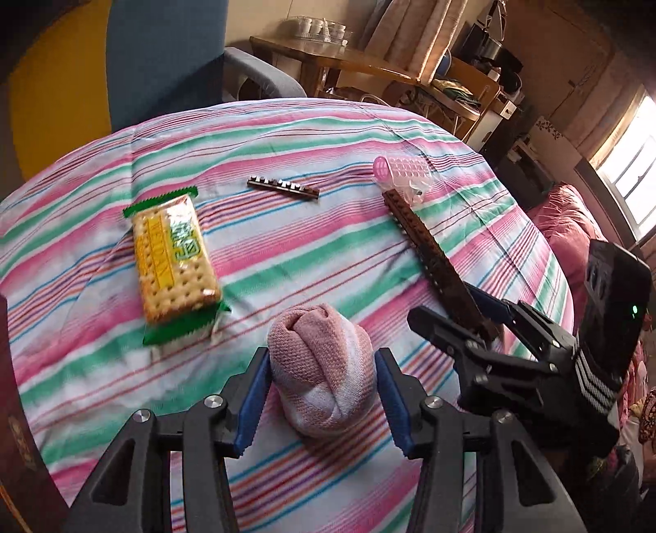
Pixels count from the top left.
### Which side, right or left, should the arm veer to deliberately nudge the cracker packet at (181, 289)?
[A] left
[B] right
[A]

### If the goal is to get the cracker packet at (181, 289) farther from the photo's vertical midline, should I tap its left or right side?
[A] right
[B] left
[A]

